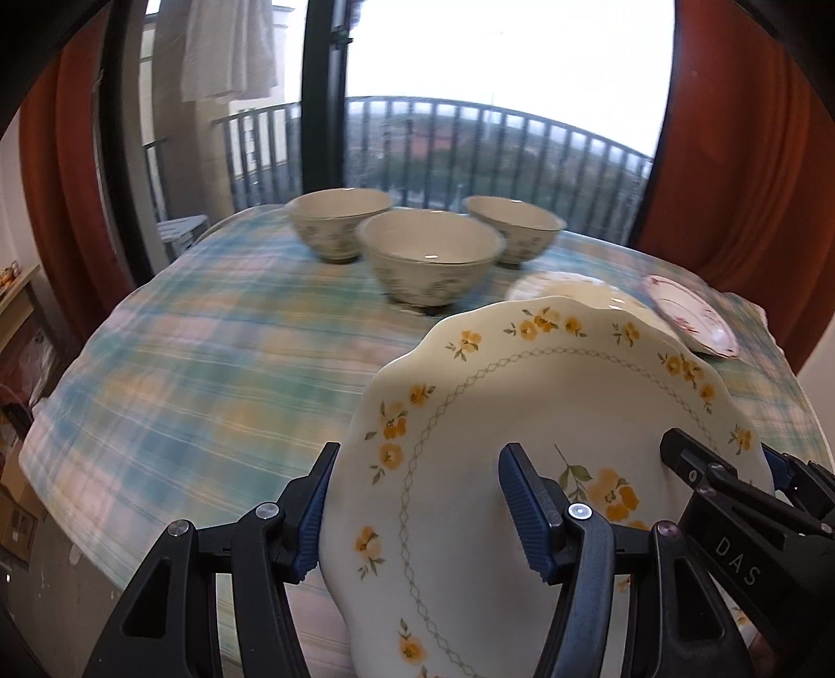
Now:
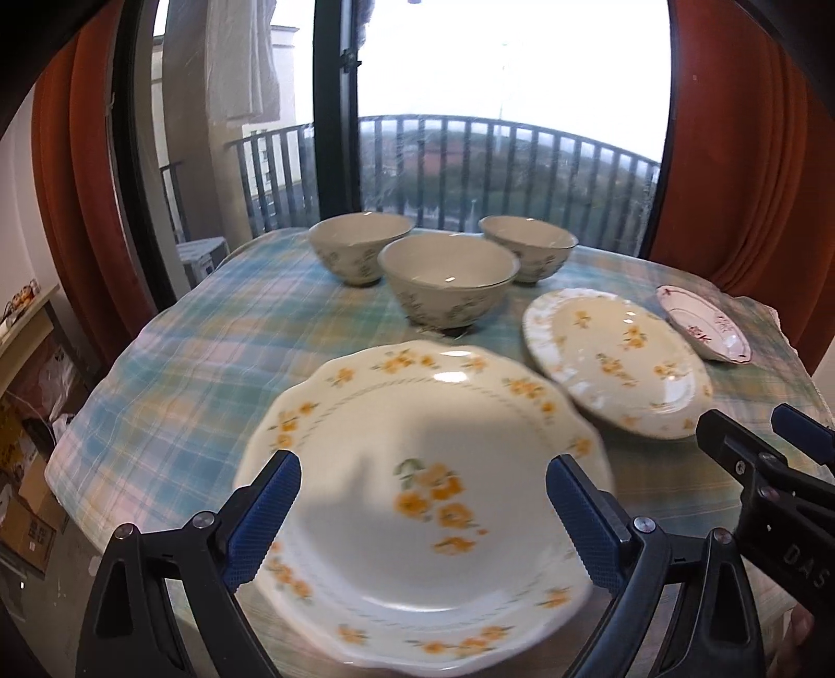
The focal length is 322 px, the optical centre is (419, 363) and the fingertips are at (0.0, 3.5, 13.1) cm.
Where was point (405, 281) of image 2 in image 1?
[384, 256]
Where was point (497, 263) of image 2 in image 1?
[480, 241]
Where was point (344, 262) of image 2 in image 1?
[322, 236]
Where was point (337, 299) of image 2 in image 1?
[315, 275]
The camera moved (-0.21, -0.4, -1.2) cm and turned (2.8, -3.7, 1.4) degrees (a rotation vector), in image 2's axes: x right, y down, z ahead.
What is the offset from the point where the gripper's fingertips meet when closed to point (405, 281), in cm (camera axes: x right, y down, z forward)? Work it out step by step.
In image 1: (384, 256)
Lens distortion: small
Corrected for the turn = (384, 256) rotated by (-2.8, 3.7, -1.4) degrees = (403, 274)
Parallax in y = 274 - 281 = -7 px, too small to triangulate
Depth ≈ 24.1 cm
Right of the camera ≈ -1.1 cm
Down from the camera ≈ -6.3 cm
From the fingertips = (right, down, depth) - fingertips = (-1.1, -6.3, 24.1) - (0.0, 3.5, 13.1) = (-1.1, -9.8, 11.0) cm
Between the fingers? no
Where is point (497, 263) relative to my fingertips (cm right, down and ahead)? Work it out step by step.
In image 1: (480, 241)
Lens distortion: small
Corrected for the turn = (480, 241) rotated by (-2.8, 3.7, -1.4) degrees = (498, 255)
Parallax in y = 255 - 263 = -8 px, too small to triangulate
Depth ≈ 29.4 cm
Right of the camera ≈ 7.5 cm
Down from the camera ≈ -9.7 cm
From the fingertips = (right, down, depth) - fingertips = (7.5, -9.7, 29.4) - (0.0, 3.5, 13.1) = (7.5, -13.2, 16.3) cm
Between the fingers? no
